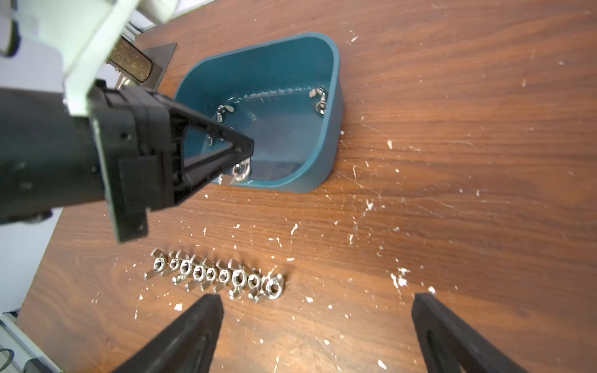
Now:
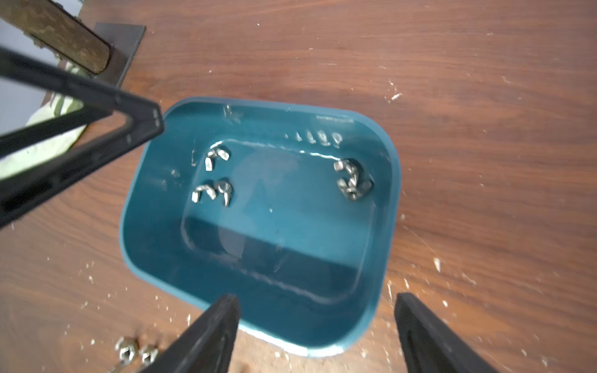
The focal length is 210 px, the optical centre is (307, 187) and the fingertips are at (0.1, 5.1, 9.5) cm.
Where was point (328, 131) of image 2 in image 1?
[298, 60]
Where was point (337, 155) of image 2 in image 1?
[311, 84]
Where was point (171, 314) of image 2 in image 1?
[191, 230]
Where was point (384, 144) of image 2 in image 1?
[331, 48]
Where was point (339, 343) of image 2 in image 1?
[301, 169]
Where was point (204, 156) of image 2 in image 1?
[215, 112]
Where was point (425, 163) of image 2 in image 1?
[378, 77]
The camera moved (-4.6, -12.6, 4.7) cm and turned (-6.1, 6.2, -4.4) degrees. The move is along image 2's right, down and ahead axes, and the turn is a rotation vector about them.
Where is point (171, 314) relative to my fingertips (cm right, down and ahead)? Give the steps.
Match in image 1: (191, 230)
Lens distortion: small
Corrected for the turn = (191, 230) rotated by (6.1, -6.2, 4.4) degrees = (159, 199)
Shift in y = 199 - 314 = -115 px
Pixels from centre = 199 - 187 = 12 px
Depth = (focal length * move down - pixels from centre * move ahead) / shift = (210 * (-12.6) - 12 * 4.7) / (-115) = (-2646 - 56.4) / (-115) = -2702.4 / (-115) = 23.5 cm
Right of the camera: about -15.4 cm
Down from the camera: about 13.3 cm
From the fingertips = (right, down, depth) - fingertips = (-15.4, 13.3, 23.5) - (0.1, 5.1, 9.5) = (-15.5, 8.2, 14.0) cm
If I closed now, would that point be between the fingertips? no
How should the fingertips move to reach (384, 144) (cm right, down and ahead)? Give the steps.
Match in image 1: (331, 48)
Lens distortion: small, but non-square pixels can throw off triangulation
Depth by eye: about 15.5 cm
Right of the camera: about 5.7 cm
Down from the camera: about -3.0 cm
From the fingertips = (right, down, depth) - fingertips = (5.7, -3.0, 15.5) - (0.1, 5.1, 9.5) = (5.6, -8.1, 6.0) cm
If I closed now, would that point be between the fingertips? no
